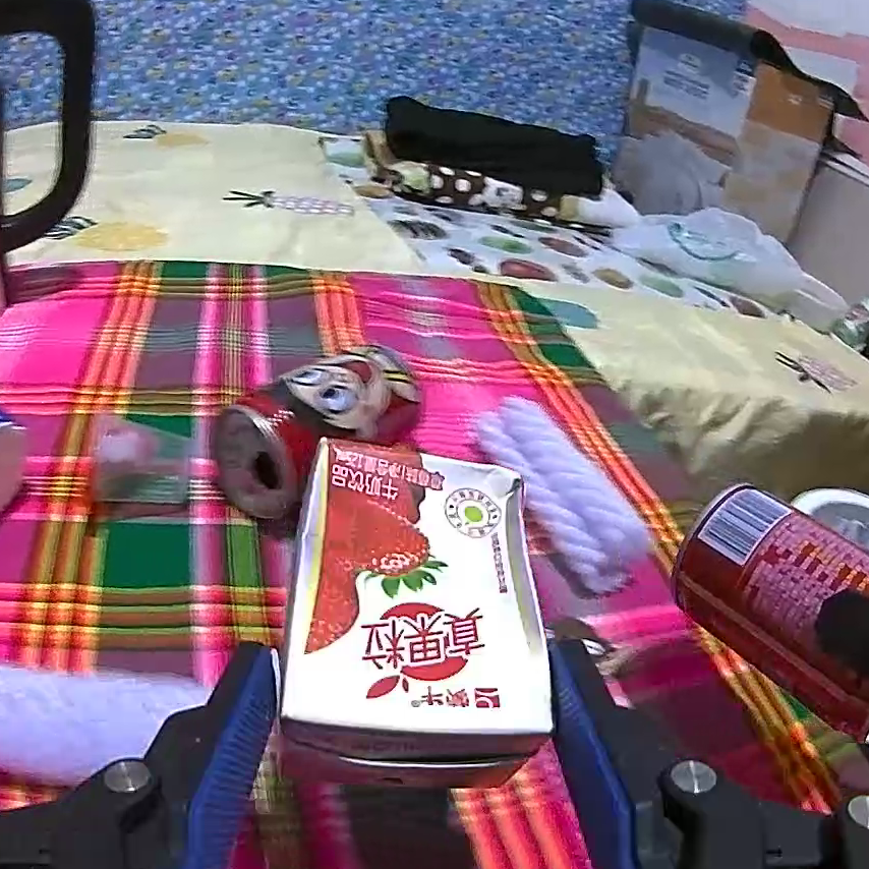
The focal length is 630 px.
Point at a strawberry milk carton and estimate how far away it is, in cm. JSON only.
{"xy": [416, 604], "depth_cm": 12.0}
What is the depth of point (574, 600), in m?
0.249
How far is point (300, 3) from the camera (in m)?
1.001
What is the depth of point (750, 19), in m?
1.140
